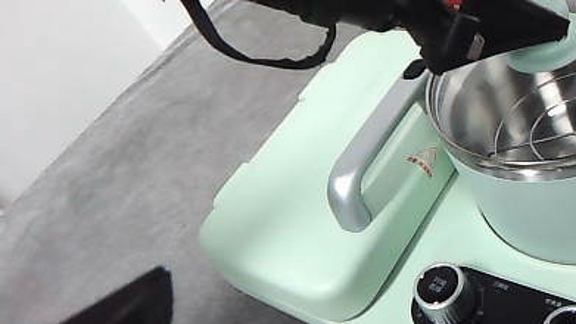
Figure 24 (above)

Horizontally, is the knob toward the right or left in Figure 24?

right

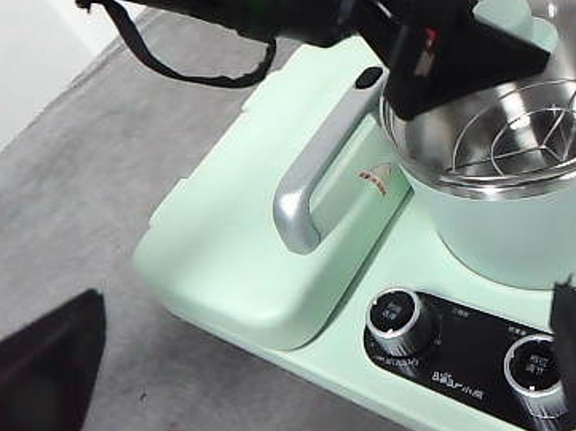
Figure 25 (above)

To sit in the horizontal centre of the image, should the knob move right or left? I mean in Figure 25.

left

